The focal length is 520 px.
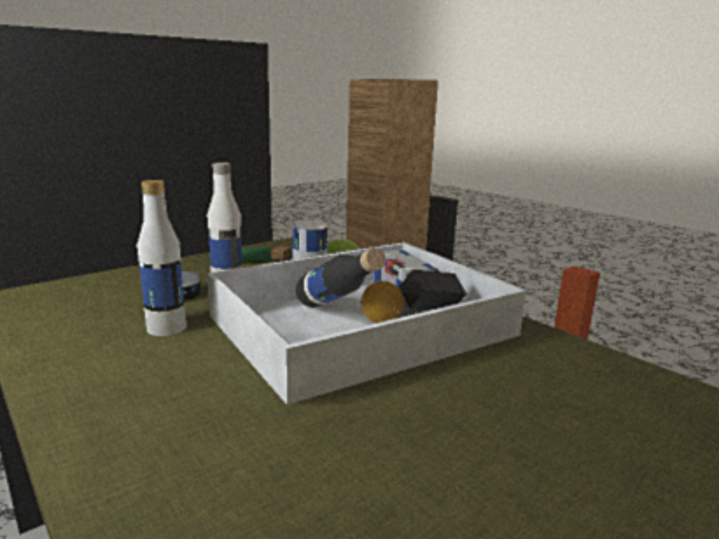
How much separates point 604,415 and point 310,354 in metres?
0.35

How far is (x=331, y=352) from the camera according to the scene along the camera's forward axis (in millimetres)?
638

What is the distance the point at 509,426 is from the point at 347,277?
29.0cm

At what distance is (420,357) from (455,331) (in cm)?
6.6

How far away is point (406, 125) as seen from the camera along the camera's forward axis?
2770 mm

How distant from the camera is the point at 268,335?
0.64 meters

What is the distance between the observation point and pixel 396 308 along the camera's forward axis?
819 millimetres

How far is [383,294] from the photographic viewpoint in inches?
31.95

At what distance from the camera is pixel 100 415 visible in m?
0.58

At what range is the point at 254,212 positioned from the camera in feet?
4.77

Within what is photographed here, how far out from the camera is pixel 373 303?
0.81 m

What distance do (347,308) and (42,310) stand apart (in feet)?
1.70

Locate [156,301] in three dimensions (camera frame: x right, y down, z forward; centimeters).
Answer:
(-30.4, 5.0, 76.4)

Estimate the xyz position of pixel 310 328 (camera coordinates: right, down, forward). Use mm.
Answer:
(-78, 94, 823)

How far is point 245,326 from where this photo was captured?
71.1 cm

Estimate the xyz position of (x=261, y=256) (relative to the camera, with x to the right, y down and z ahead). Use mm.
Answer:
(-200, -25, 1050)
